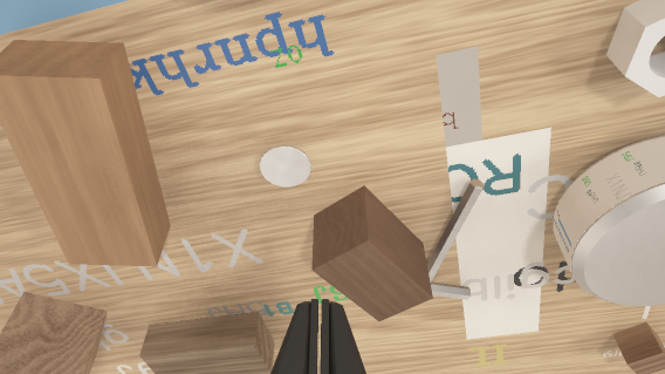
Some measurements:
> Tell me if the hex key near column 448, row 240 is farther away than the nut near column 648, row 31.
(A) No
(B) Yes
B
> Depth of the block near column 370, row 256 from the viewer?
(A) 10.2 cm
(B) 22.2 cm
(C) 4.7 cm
B
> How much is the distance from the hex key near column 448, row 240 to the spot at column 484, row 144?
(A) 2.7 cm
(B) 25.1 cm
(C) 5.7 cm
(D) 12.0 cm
C
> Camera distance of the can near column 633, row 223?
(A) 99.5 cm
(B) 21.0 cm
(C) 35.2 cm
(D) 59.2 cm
B
